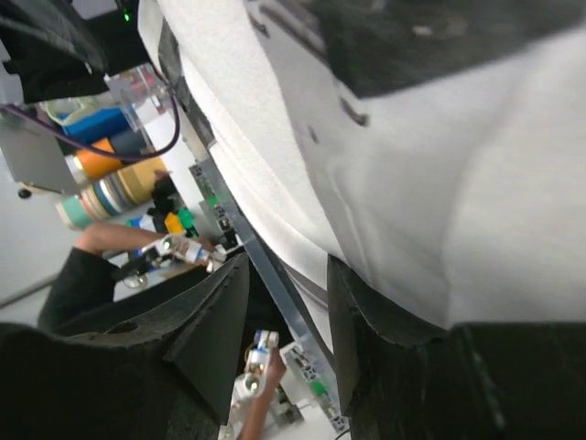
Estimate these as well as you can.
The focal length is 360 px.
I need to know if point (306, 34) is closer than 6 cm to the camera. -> No.
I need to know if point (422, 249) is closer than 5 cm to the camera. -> No.
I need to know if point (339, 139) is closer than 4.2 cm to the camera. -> No.
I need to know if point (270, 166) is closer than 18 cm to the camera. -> Yes.
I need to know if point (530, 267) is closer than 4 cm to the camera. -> No.
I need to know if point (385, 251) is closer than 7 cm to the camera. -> No.
